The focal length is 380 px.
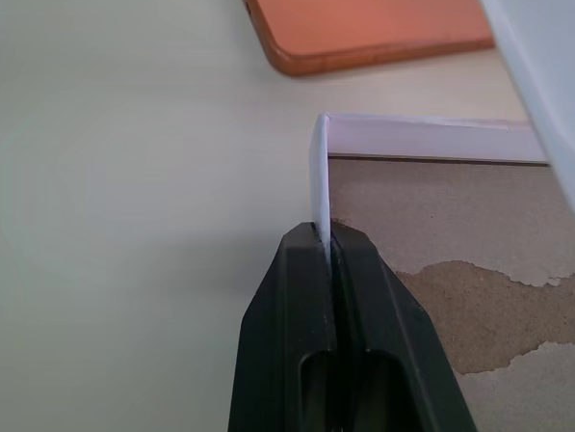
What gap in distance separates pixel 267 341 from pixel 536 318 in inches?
3.35

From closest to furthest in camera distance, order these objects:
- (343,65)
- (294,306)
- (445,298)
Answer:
1. (294,306)
2. (445,298)
3. (343,65)

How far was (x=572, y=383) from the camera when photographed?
98mm

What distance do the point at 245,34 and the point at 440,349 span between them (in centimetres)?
17.4

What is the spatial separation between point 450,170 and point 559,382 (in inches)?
2.52

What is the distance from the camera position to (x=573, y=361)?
0.329ft

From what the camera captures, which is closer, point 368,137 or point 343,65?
point 368,137

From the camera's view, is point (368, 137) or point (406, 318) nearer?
point (406, 318)

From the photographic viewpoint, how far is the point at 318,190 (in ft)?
0.294

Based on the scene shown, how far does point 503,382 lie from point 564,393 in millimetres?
17

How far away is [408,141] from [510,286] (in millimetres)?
51

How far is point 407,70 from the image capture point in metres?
0.187

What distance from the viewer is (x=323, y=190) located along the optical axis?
0.289 feet

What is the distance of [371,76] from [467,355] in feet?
0.436

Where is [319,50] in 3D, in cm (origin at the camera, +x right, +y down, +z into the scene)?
(1.4, -7.4, 16.9)

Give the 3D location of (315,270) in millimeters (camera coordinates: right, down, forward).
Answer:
(5, 10, 70)

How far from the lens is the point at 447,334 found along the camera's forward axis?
0.101m

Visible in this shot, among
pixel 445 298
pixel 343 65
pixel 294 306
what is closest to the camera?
pixel 294 306

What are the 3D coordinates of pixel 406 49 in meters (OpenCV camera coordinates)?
(0.057, -0.079, 0.178)

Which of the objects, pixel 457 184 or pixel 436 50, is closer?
pixel 457 184

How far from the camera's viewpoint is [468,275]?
0.352ft

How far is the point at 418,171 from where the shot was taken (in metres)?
0.117

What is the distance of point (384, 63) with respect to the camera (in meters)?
0.183
